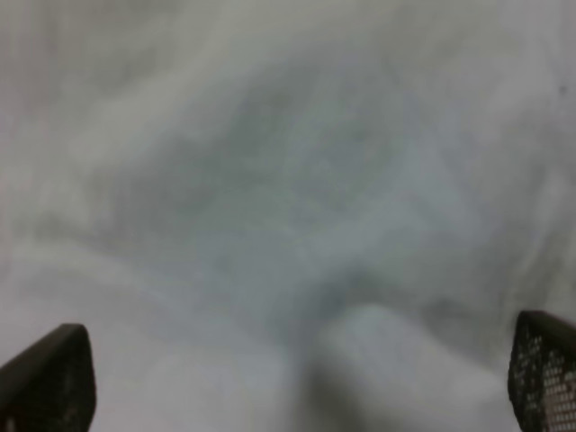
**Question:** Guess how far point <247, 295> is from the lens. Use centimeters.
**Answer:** 20.2 cm

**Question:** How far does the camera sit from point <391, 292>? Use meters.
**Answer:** 0.188 m

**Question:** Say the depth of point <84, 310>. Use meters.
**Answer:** 0.215 m

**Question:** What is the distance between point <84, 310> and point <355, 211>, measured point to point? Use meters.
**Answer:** 0.113 m

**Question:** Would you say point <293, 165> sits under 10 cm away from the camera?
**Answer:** no

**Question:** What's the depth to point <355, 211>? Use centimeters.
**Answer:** 18.8 cm

